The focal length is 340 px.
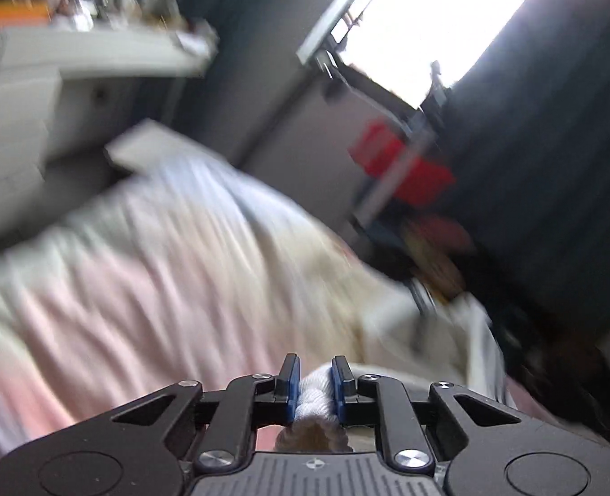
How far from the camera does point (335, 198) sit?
5.785 ft

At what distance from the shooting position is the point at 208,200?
0.480 metres

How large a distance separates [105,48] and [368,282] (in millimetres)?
1114

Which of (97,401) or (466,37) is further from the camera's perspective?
(466,37)

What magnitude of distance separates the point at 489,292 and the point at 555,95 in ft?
3.376

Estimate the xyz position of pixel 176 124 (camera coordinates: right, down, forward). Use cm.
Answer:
(-75.4, -74.0, 179.1)

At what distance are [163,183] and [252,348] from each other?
0.286 m

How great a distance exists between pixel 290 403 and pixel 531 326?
1.467 metres

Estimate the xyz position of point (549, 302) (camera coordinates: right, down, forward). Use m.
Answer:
(1.349, 0.269, 1.479)

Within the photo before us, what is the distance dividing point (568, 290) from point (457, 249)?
0.826 m

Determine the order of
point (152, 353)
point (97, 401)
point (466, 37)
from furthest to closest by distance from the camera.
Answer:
point (466, 37)
point (152, 353)
point (97, 401)

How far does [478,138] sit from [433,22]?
662 mm

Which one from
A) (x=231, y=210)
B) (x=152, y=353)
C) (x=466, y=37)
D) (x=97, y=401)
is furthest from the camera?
(x=466, y=37)

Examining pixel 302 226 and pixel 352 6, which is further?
pixel 352 6

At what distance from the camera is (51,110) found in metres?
0.786

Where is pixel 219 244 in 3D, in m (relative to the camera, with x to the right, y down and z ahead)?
(-0.110, -0.005, 0.424)

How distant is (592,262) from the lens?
1318 millimetres

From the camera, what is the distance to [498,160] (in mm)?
1368

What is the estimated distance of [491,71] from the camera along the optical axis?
1.234 m

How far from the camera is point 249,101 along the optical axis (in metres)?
1.658

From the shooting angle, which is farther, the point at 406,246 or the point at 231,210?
the point at 406,246

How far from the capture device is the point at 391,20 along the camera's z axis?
1.409 m

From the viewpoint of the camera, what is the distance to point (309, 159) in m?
1.733
